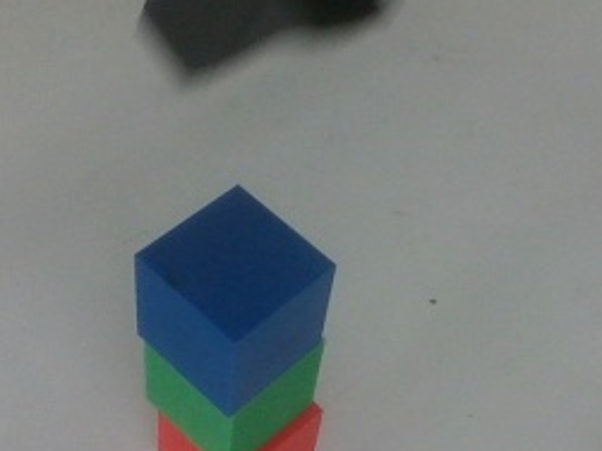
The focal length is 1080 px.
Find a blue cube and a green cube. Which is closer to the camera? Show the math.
Blue cube: at (236, 279), depth ≈ 37.7 cm
Green cube: at (231, 437), depth ≈ 41.9 cm
Compare the depths: 37.7 < 41.9
Closer to the camera: blue cube
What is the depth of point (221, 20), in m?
0.211
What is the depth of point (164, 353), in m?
0.410
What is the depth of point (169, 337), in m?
0.399
